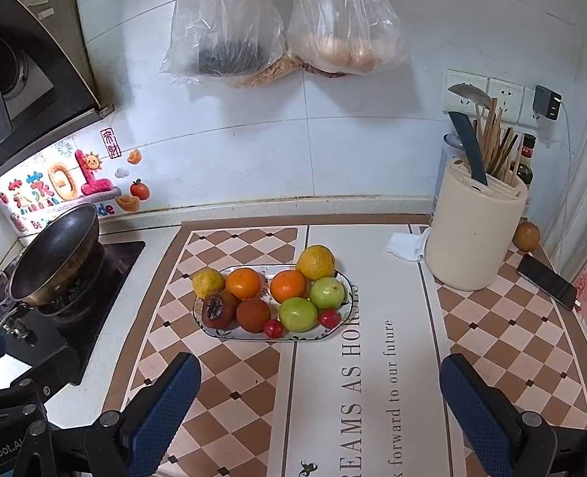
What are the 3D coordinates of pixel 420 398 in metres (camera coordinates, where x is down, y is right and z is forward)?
(0.227, 0.180, 0.351)

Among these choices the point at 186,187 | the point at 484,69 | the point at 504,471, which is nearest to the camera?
the point at 504,471

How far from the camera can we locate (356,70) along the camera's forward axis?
390mm

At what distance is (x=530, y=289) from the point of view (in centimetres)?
45.2

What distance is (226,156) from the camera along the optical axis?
0.626 meters

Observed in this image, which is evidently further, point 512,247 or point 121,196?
point 121,196

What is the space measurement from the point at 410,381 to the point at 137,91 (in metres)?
0.750

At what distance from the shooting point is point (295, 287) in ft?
1.566

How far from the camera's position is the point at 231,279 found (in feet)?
1.644

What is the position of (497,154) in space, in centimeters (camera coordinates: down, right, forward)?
(-14.6, 32.0, 37.8)

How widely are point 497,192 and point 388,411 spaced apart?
0.364 m

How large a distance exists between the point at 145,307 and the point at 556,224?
0.958m

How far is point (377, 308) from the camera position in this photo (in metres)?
0.483

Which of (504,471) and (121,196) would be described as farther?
(121,196)

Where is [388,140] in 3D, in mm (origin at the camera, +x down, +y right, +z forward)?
(-205, 189, 562)

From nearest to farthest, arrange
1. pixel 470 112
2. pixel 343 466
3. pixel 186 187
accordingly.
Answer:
pixel 343 466, pixel 470 112, pixel 186 187

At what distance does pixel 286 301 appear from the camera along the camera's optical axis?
452 mm

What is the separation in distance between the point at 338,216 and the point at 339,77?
324 millimetres

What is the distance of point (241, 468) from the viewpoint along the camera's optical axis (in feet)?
1.013

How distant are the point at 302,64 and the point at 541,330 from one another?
0.644 m

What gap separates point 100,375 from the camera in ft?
1.428

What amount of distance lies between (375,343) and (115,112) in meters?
0.721

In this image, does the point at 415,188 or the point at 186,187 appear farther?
the point at 186,187
